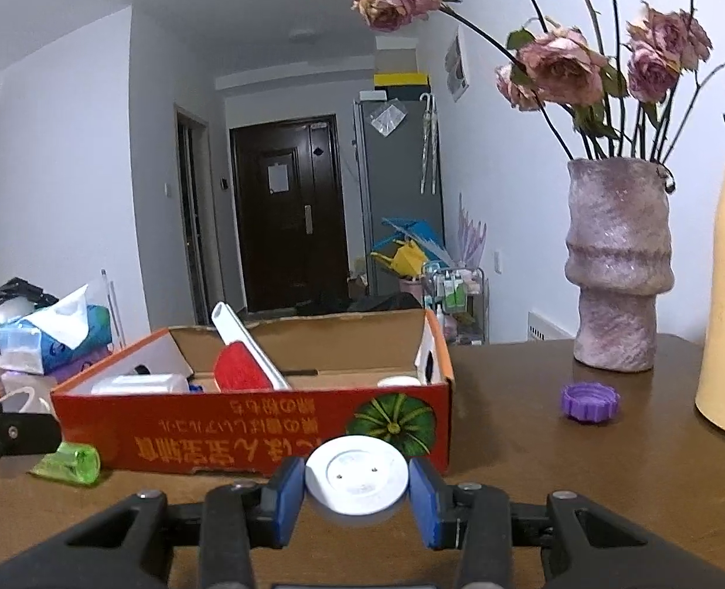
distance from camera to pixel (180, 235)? It's 325.8 centimetres away.
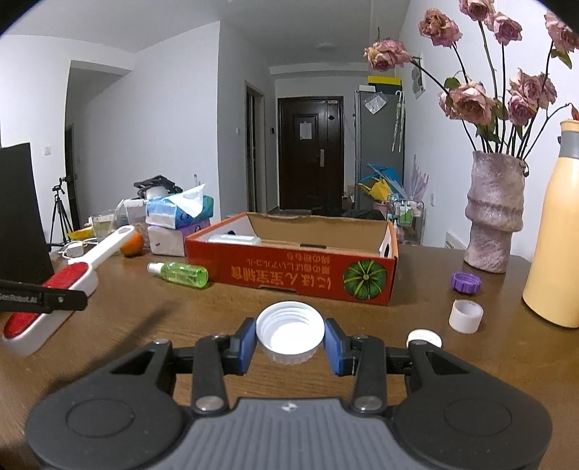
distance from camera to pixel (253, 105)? It's 369.6 centimetres away.
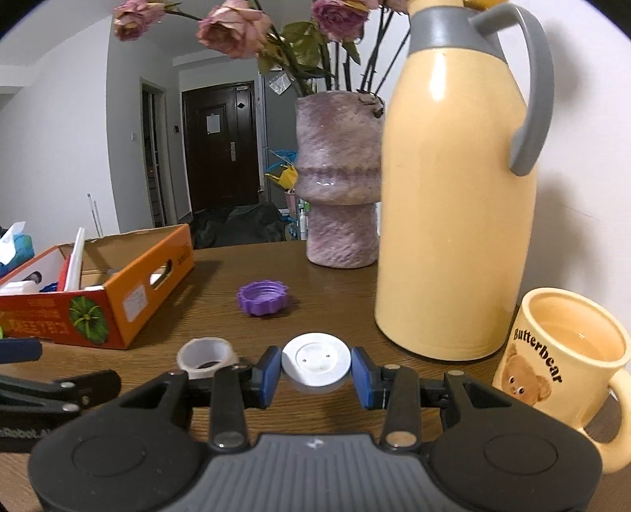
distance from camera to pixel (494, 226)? It's 17.3 centimetres away.
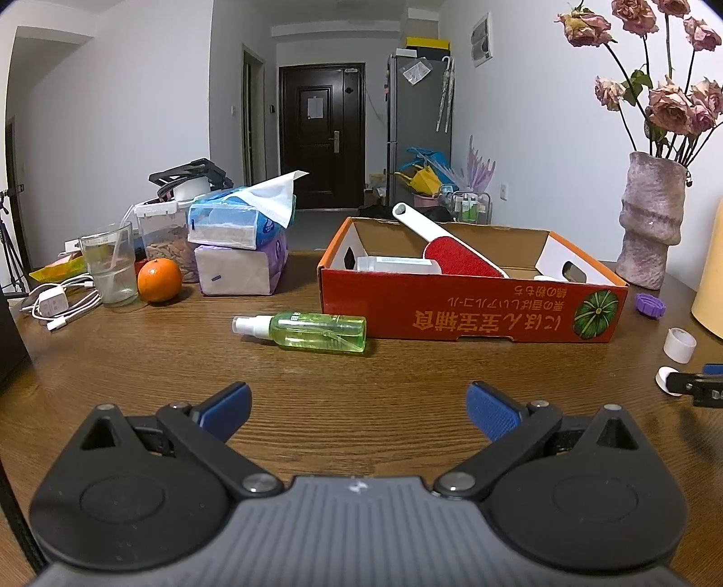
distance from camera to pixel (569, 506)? It's 4.4 centimetres away.
